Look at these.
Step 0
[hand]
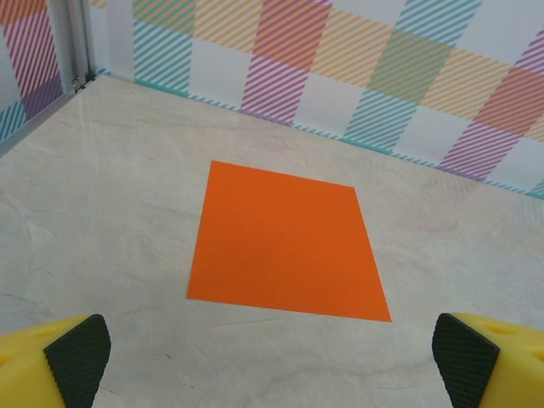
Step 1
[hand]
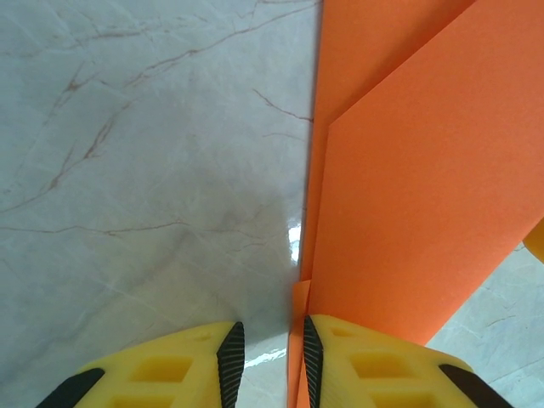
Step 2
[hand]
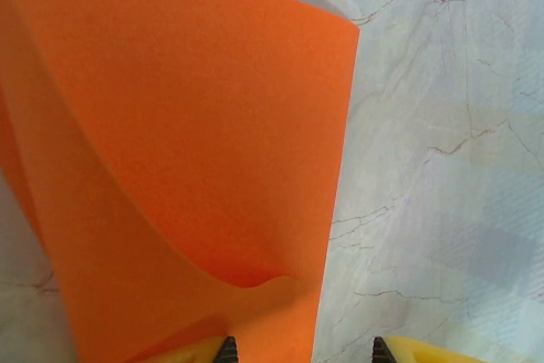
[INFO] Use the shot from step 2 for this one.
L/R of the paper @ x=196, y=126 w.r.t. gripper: Left
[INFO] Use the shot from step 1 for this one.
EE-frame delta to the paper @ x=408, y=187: Right 4.0 centimetres, up 3.5 centimetres and forward 2.0 centimetres
